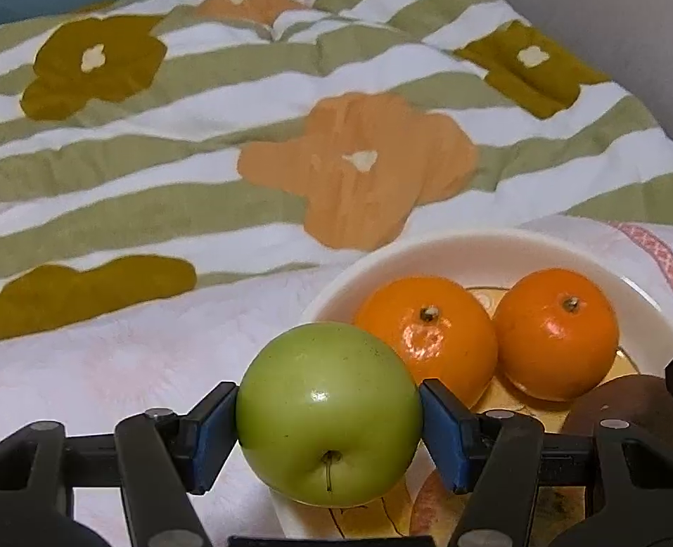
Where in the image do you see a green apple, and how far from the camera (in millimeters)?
(330, 413), 122 millimeters

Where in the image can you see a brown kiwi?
(631, 412)

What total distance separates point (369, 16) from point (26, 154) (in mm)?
630

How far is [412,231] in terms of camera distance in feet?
1.845

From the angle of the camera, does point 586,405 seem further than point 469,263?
No

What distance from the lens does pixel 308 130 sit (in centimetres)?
64.3

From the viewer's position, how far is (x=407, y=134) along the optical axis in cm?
61.8

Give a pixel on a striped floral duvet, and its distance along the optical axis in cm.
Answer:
(269, 124), 64.6 cm

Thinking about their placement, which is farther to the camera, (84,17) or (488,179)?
(84,17)

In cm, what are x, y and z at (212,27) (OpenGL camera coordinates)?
(-18.5, 36.8, -70.7)

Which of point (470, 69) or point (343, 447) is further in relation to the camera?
point (470, 69)

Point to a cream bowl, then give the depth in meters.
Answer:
(487, 250), 0.250 meters

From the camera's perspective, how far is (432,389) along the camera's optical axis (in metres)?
0.135

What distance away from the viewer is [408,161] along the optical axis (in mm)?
596

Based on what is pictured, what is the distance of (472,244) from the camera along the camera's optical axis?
24.9 cm

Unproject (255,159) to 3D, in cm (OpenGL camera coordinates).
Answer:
(-9.5, 13.5, -60.5)

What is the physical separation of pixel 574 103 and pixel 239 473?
26.15 inches

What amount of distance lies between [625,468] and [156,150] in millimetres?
634

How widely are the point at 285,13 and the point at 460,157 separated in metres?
0.485

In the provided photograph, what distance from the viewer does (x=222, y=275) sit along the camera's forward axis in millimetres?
503

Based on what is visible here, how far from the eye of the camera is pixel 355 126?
64.0 centimetres
